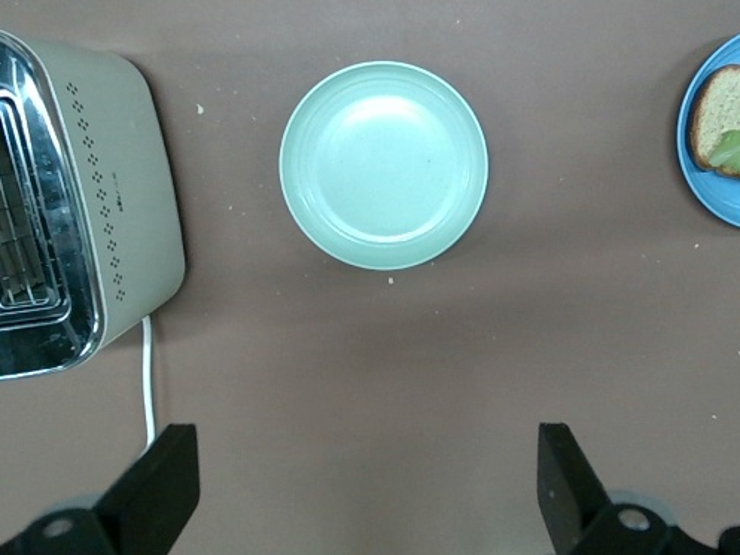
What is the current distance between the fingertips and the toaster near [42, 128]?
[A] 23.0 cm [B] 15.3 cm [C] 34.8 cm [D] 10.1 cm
[C]
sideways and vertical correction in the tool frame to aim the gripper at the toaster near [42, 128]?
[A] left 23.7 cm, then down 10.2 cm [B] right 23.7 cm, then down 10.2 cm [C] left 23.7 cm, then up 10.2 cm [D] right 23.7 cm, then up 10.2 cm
[C]
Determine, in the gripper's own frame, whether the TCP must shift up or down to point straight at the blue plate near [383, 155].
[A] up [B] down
[A]
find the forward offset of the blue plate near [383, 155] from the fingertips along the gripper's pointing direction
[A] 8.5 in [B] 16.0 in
[B]
